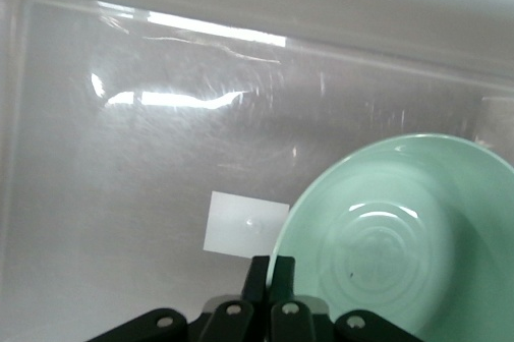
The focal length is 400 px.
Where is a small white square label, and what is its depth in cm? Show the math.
Position in the image: (244, 225)
Edges: (241, 255), (250, 198)
Apparent size = √((250 - 241)² + (255 - 198)²) = 58 px
Physical size ≈ 3.4 cm
Distance = focal length · physical size / apparent size = 400 · 3.4 / 58 = 23.4 cm
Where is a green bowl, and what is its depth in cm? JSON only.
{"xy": [420, 232], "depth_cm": 19.1}
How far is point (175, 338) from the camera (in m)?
0.11
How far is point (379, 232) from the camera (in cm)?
19.2
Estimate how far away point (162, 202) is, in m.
0.23
